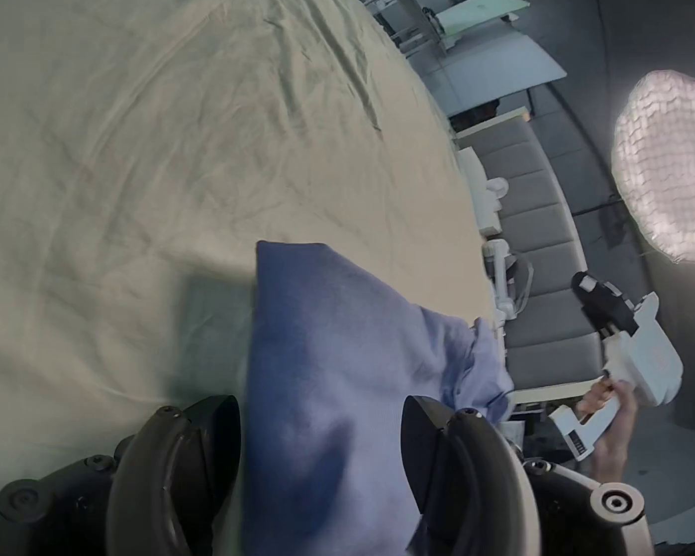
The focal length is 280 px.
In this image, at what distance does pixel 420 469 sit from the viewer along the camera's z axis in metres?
0.09

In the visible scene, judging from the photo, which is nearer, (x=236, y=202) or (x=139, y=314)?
(x=139, y=314)

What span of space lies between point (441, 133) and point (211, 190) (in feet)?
2.76

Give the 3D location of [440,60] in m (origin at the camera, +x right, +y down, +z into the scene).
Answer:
(1.283, -2.856, 2.906)

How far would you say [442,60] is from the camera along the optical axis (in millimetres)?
2879

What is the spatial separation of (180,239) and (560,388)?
1.03 meters

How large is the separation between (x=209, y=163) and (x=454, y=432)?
13.6 cm

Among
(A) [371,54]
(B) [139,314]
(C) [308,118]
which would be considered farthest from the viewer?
(A) [371,54]

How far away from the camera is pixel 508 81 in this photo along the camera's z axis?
214.6 cm

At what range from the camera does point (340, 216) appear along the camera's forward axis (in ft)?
0.60

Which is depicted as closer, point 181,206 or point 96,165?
point 96,165

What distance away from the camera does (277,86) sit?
15.6 cm

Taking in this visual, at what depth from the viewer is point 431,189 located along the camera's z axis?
1.407ft

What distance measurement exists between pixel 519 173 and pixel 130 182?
1.25m

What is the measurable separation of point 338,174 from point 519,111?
1.36m

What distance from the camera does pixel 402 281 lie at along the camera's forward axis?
24.3 cm

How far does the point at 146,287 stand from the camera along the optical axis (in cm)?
7.5

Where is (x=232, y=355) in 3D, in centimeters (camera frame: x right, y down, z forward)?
(-4.4, 3.1, 10.2)

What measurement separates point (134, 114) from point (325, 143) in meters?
0.13

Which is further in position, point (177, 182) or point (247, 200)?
point (247, 200)

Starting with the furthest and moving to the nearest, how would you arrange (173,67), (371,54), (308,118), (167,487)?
1. (371,54)
2. (308,118)
3. (173,67)
4. (167,487)

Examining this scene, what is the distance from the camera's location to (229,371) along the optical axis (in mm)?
99

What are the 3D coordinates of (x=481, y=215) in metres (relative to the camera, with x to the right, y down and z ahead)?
(0.428, -0.197, 0.826)
